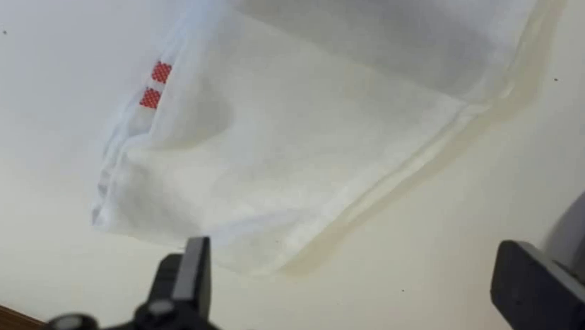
depth from camera for the spot at 231,197
In mm, please. Tell me briefly.
Close to 323 millimeters.
depth from camera for the spot at 511,168
In mm, please. Tell me briefly.
Close to 322 millimeters.
depth from camera for the spot at 454,8
In mm, please. Tell me briefly.
Close to 244 millimeters.
depth from camera for the spot at 48,195
In mm, please. Tell me briefly.
Close to 309 millimeters.
depth from camera for the spot at 280,281
In mm, please. Tell me briefly.
Close to 389 millimeters.
depth from camera for the spot at 291,295
In mm, please. Tell me briefly.
Close to 403 millimeters.
Using depth, how far is the spot at 59,9 from the spot at 291,295? In mm, please. Tell me briefly.
Close to 265 millimeters.
